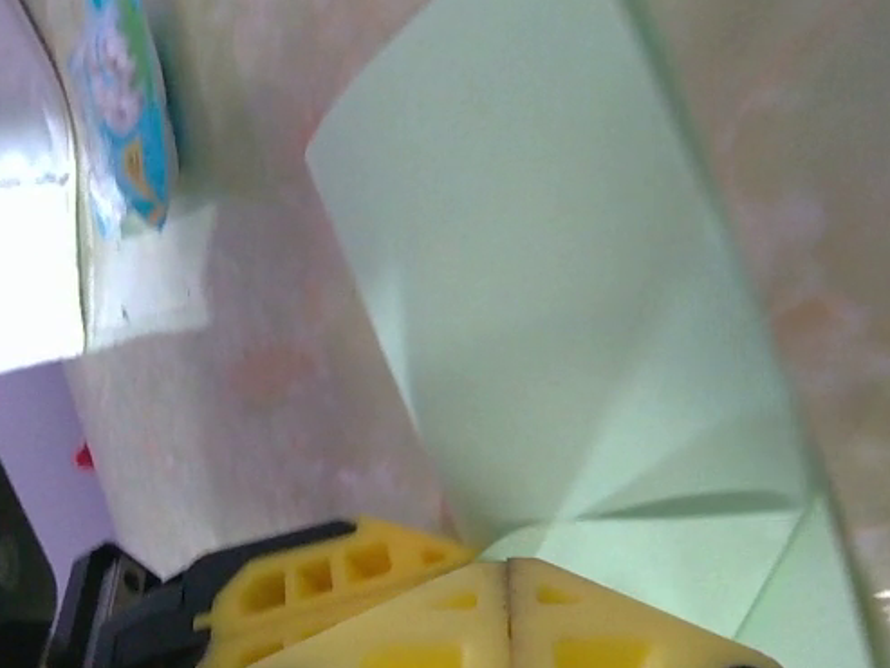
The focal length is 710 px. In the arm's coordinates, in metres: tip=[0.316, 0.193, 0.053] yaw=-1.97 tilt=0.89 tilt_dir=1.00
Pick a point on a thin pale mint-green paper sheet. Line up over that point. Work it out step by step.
Thin pale mint-green paper sheet: at (522, 208)
Spot straight below the gripper: (693, 486)
Offset right in the picture ~ -0.039 m
Offset up in the picture ~ 0.043 m
Picture right, in the arm's axes = (cos(yaw), sin(yaw)) = (cos(-1.97), sin(-1.97)) = (-0.389, -0.921)
Picture up, in the arm's axes = (-sin(yaw), cos(yaw)) = (0.921, -0.389)
Move = offset right * picture right + offset up * picture up = -0.039 * (-0.389, -0.921) + 0.043 * (0.921, -0.389) = (0.055, 0.019) m
Goal = tip + move = (0.316, 0.193) + (0.055, 0.019) = (0.371, 0.212) m
Distance to move = sqrt(0.055**2 + 0.019**2) = 0.058 m
Lined up before moving (within 0.02 m)? 0.058 >= 0.02, so no
